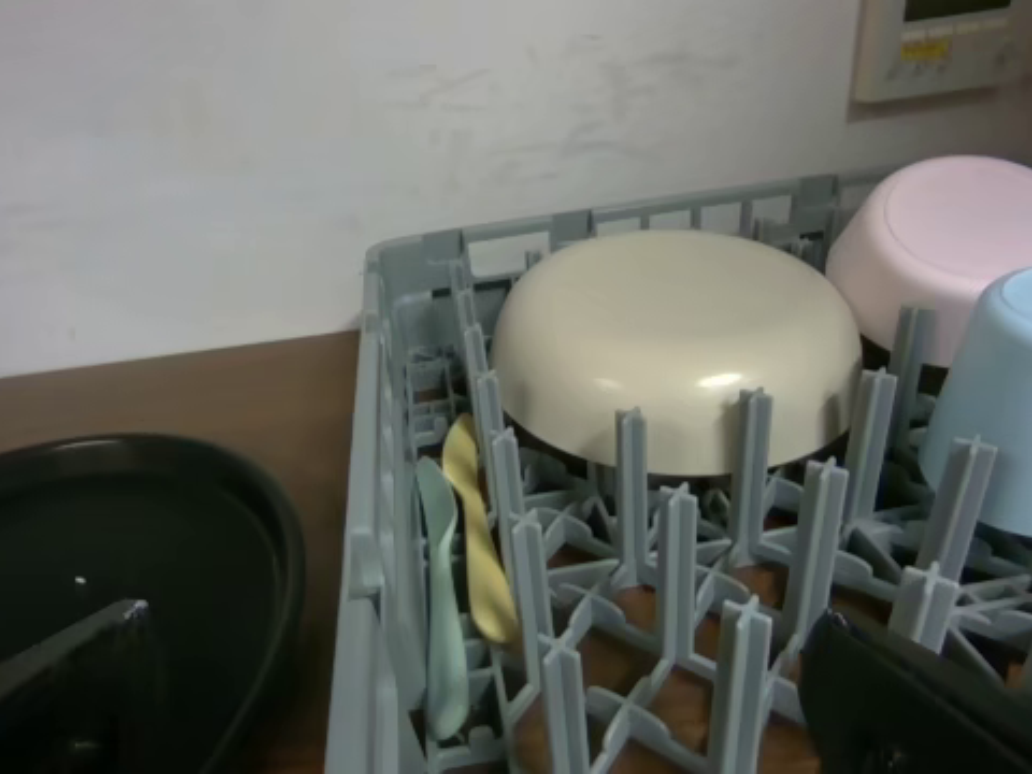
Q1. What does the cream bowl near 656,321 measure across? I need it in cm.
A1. 17.9

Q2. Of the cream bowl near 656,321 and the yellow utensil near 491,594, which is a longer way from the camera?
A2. cream bowl

